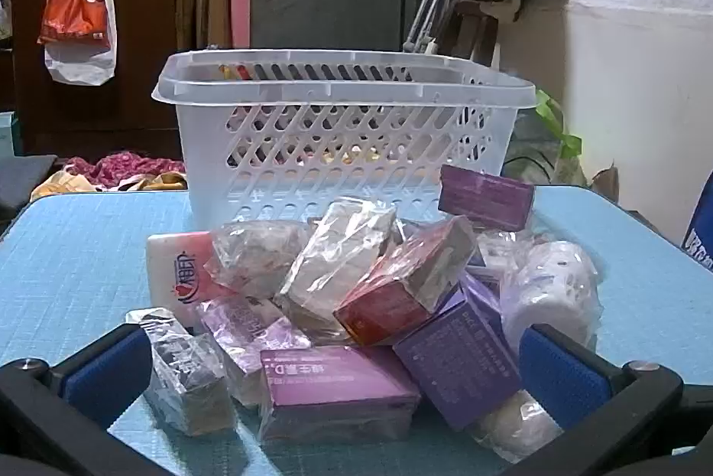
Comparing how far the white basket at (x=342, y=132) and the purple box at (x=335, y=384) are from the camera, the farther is the white basket.
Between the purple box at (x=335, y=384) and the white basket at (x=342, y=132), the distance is 20.6 cm.
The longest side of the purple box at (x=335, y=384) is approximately 6.1 cm.
